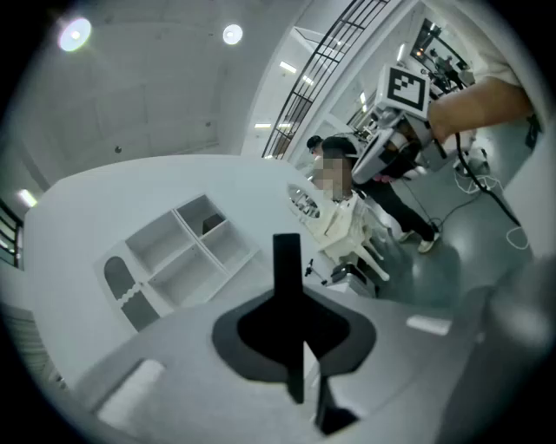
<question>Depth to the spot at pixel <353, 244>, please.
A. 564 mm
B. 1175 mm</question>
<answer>B. 1175 mm</answer>
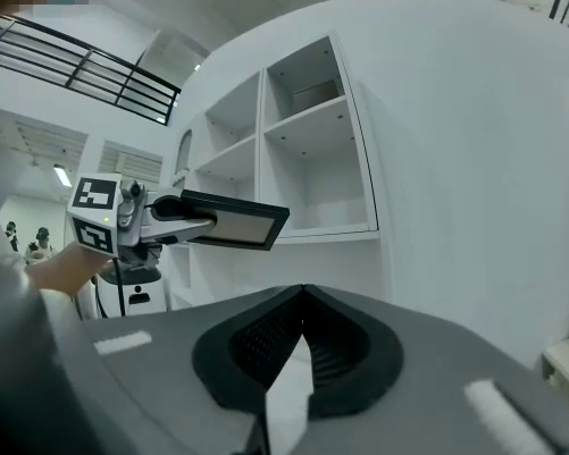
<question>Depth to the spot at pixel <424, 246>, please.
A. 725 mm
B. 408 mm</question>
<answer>B. 408 mm</answer>
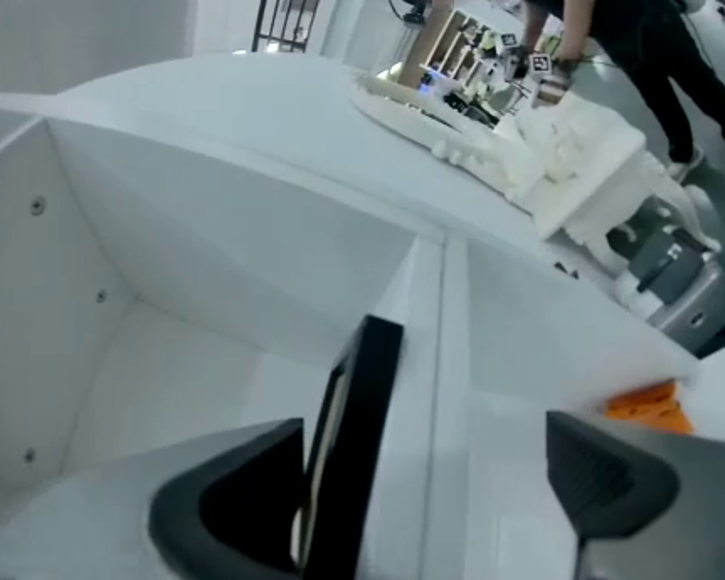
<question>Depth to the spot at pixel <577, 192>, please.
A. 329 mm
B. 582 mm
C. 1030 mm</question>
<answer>B. 582 mm</answer>
